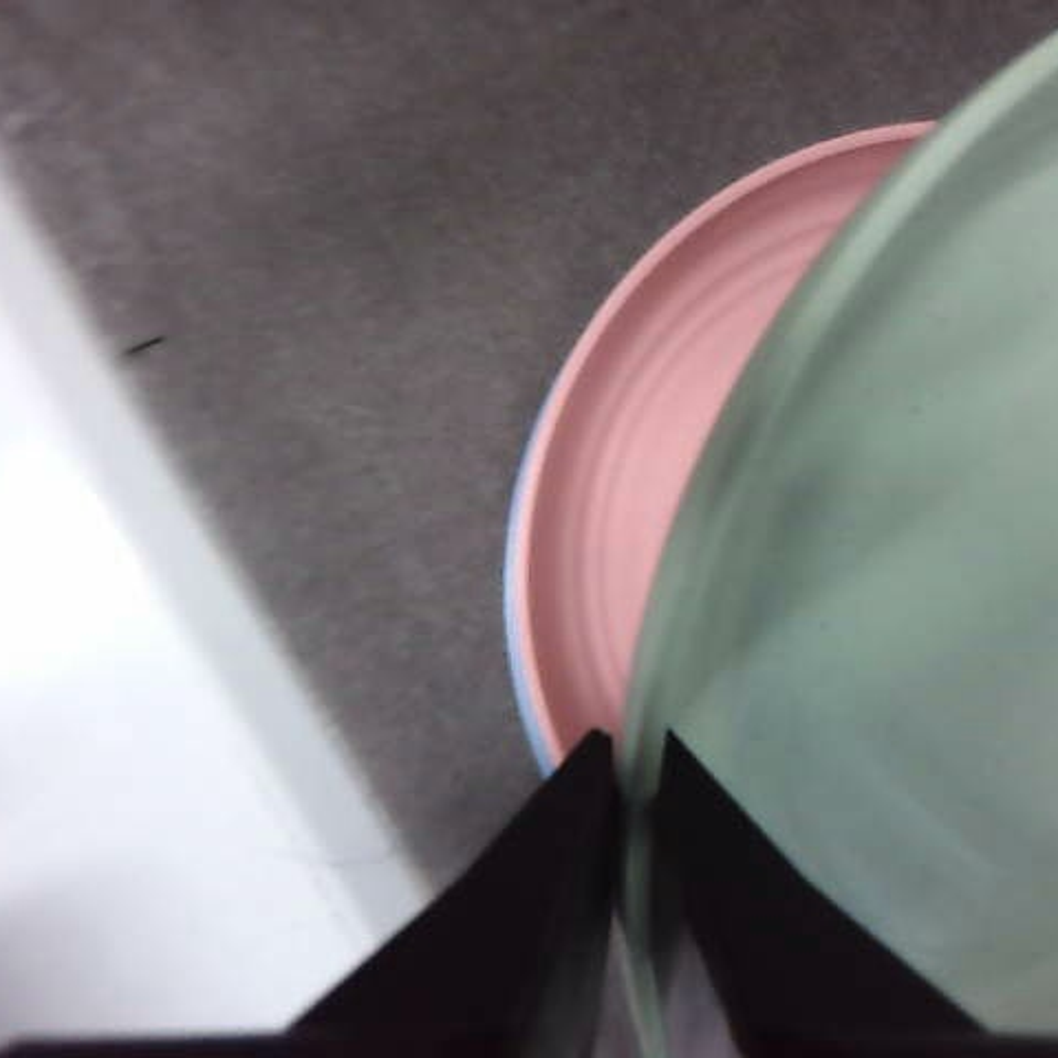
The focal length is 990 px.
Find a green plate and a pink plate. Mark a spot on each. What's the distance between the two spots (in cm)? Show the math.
Green plate: at (977, 629), depth ≈ 14.6 cm
Pink plate: at (640, 391), depth ≈ 23.3 cm
Offset across the image ≈ 6.7 cm
Depth offset = 23.3 - 14.6 = 8.7 cm
Total distance = √(offset across the image² + depth offset²) = √(6.7² + 8.7²) = 11.0 cm
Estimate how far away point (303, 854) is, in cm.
23.5
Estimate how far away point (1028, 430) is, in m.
0.138
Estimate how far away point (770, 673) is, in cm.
12.9
